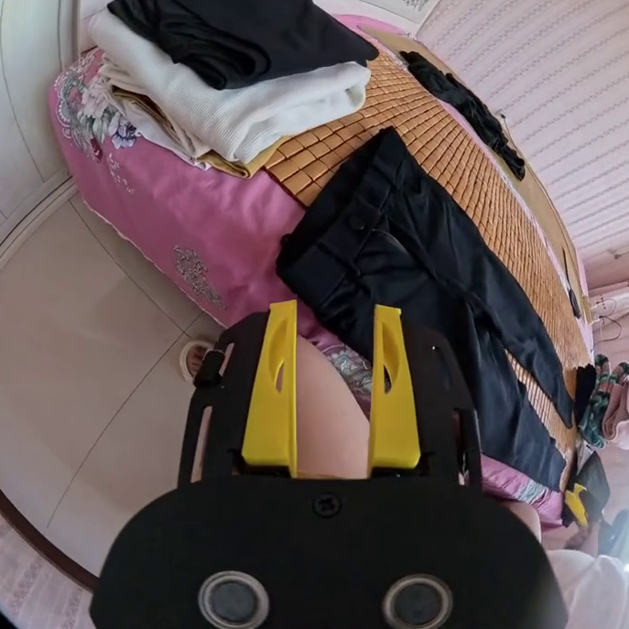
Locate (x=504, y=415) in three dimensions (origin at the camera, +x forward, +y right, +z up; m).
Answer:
(0.386, 0.358, -0.198)

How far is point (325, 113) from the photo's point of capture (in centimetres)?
25.1

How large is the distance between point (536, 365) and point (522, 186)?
981 mm

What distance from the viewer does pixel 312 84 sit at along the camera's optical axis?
0.205 metres

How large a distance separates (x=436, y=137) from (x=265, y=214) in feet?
1.901

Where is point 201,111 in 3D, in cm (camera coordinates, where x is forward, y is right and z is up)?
(16.6, -10.0, 17.0)

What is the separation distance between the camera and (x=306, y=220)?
0.286m

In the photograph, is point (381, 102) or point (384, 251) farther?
point (381, 102)

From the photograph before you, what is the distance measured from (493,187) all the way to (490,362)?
625 millimetres

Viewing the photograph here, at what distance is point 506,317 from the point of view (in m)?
0.451

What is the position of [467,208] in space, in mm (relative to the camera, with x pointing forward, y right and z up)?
(499, 353, 246)

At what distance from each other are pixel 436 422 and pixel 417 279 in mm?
289

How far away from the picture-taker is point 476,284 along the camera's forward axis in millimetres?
384

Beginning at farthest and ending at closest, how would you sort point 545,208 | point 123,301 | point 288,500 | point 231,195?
point 545,208 → point 123,301 → point 231,195 → point 288,500

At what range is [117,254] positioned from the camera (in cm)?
63.6

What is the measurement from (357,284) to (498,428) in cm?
39.4

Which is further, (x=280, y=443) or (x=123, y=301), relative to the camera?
(x=123, y=301)

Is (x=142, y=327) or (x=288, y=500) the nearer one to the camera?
(x=288, y=500)

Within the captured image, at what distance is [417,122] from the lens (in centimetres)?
51.5

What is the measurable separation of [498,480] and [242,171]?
732 mm

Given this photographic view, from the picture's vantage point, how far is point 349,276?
274 millimetres

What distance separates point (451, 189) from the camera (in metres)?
0.487

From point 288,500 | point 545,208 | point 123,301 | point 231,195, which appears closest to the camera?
point 288,500
